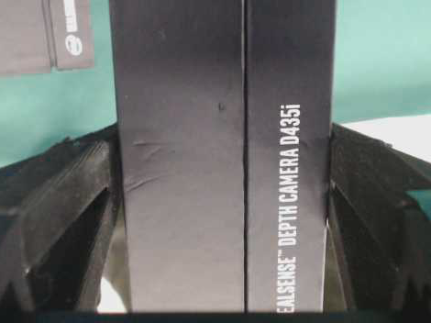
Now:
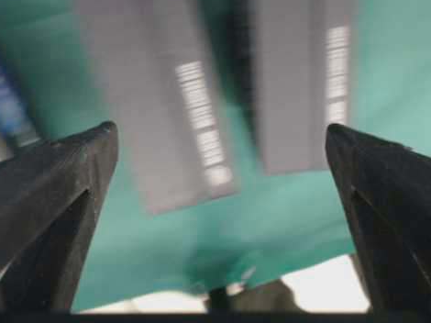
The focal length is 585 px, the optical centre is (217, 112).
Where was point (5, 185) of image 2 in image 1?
on the gripper
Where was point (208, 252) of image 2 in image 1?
[54, 142]
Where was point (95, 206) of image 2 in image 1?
on the gripper
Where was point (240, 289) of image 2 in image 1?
hidden
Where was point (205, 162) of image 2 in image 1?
[59, 29]
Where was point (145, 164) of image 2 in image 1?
out of view
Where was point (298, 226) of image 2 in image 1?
hidden
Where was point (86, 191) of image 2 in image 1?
on the gripper
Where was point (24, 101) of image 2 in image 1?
out of view
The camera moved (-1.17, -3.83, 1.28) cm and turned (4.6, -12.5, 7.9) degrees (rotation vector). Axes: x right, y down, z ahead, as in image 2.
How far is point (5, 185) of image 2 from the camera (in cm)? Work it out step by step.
Match in image 1: it moves with the camera, so can't triangulate
Depth by eye: about 11.2 cm
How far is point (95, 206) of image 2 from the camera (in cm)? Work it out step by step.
Match in image 1: it moves with the camera, so can't triangulate
Depth by eye: about 15.0 cm
